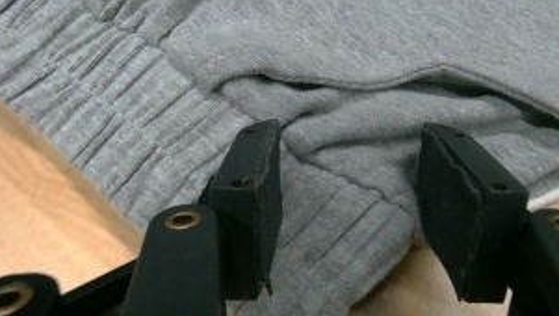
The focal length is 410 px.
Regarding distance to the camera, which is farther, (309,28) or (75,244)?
(309,28)

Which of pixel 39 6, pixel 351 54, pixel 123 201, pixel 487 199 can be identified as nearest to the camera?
pixel 487 199

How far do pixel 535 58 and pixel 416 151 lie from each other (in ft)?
0.171

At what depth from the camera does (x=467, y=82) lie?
0.357 ft

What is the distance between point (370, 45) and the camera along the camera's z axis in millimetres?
131

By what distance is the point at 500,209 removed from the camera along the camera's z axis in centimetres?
6.7

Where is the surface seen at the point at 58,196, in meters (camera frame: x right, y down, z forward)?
(-0.064, 0.011, 0.125)

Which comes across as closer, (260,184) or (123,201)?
(260,184)

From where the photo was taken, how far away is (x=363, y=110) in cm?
10.8

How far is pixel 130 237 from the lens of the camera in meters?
0.112

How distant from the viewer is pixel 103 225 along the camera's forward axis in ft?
0.388

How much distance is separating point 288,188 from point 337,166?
0.014 m

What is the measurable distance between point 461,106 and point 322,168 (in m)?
0.042

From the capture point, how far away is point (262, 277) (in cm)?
8.0

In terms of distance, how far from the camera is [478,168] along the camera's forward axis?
0.245 ft

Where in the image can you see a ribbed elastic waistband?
(101, 105)

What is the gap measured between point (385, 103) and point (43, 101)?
9.8 cm

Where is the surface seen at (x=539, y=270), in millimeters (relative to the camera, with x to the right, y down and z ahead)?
(40, 17, 59)
